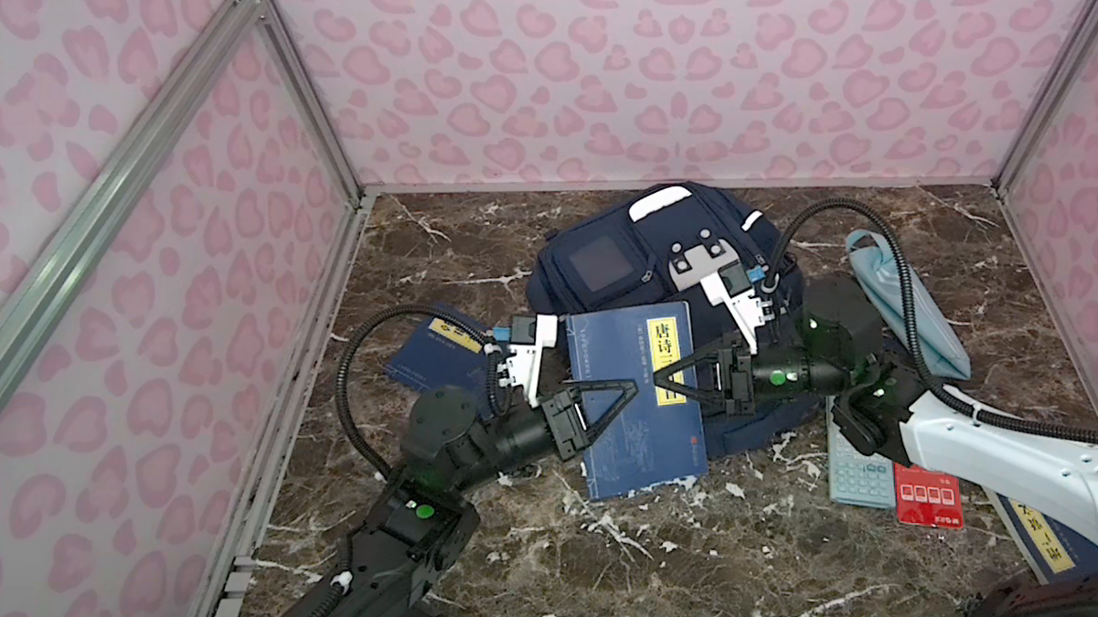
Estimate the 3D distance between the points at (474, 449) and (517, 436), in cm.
5.5
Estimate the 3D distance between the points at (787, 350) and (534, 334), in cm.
25.3
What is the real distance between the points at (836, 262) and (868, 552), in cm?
45.0
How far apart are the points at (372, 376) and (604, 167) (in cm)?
52.2
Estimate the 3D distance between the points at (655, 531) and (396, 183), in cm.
78.8
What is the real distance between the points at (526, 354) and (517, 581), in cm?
32.7
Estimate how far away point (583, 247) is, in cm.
107.7
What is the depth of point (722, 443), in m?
0.871
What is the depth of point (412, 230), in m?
1.177
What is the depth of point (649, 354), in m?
0.717
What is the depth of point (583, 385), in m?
0.694
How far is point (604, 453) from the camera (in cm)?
69.4
